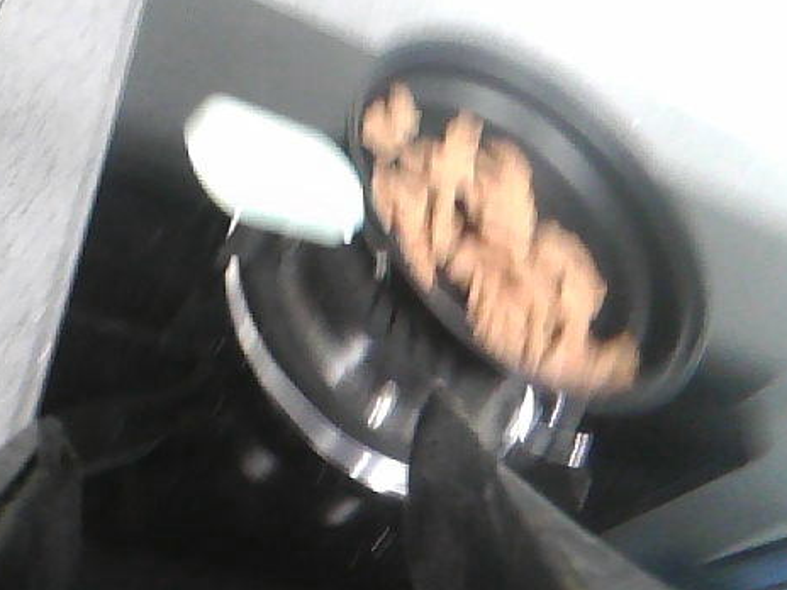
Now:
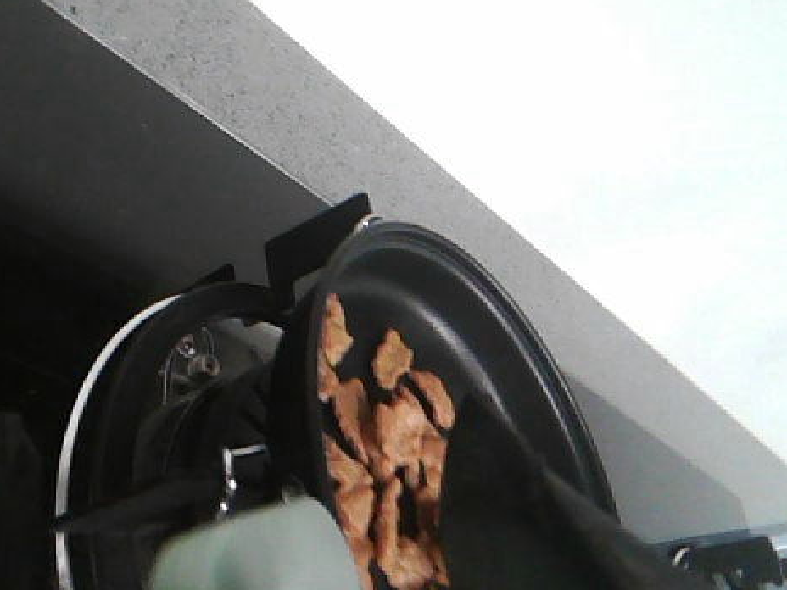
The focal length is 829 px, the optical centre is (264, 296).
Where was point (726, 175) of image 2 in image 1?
out of view
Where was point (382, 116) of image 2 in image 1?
[518, 24]
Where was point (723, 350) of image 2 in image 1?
out of view
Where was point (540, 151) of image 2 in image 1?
[681, 17]
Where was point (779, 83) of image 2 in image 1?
out of view
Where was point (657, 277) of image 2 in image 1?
out of view
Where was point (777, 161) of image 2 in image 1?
out of view
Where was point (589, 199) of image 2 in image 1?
[753, 52]
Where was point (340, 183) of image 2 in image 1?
hidden
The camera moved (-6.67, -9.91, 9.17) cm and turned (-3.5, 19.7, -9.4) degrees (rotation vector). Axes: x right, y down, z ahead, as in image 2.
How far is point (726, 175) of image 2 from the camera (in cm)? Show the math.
In image 1: out of view, so can't triangulate
Estimated depth ≈ 53.1 cm
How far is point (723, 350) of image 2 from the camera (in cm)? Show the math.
In image 1: out of view, so can't triangulate
Estimated depth ≈ 72.5 cm
